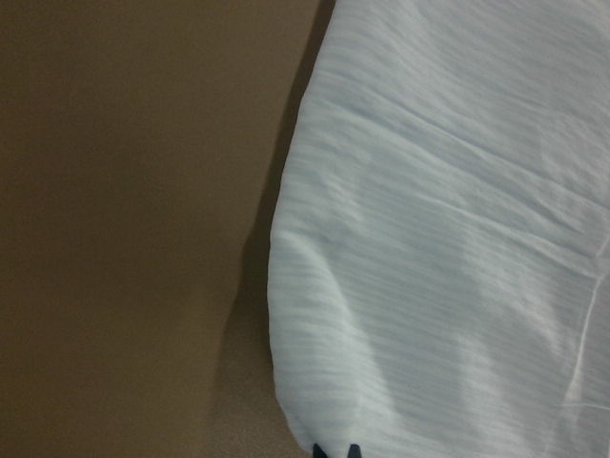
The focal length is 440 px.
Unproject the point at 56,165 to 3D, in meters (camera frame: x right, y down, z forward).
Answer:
(-0.087, -0.023, 0.155)

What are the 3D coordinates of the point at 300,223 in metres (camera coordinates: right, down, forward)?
(-0.002, -0.003, 0.174)

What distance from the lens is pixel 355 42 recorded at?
17.7 centimetres

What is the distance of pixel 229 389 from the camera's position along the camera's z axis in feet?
0.569

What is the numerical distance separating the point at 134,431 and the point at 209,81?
5.27 inches

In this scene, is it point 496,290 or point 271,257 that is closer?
point 271,257

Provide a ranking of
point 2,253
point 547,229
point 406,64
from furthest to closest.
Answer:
point 547,229 → point 406,64 → point 2,253

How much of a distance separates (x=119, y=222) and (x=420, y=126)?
0.125m

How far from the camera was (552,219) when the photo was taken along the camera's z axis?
204 mm

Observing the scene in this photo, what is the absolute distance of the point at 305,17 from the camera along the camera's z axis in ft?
0.571

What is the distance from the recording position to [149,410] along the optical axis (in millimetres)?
166

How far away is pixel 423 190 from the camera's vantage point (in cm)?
18.8

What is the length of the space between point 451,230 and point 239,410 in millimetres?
115

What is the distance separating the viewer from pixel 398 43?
7.12 inches

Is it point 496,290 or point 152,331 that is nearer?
point 152,331

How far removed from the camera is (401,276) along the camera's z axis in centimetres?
18.7

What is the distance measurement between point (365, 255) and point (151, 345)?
90mm

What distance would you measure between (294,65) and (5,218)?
0.118m

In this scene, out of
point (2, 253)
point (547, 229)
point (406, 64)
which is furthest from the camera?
point (547, 229)

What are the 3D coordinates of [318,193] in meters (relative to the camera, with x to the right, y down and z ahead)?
(0.005, -0.015, 0.176)

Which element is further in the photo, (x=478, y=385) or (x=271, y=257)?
(x=478, y=385)

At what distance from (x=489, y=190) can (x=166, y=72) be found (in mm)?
142

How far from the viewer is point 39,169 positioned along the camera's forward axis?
0.154 meters
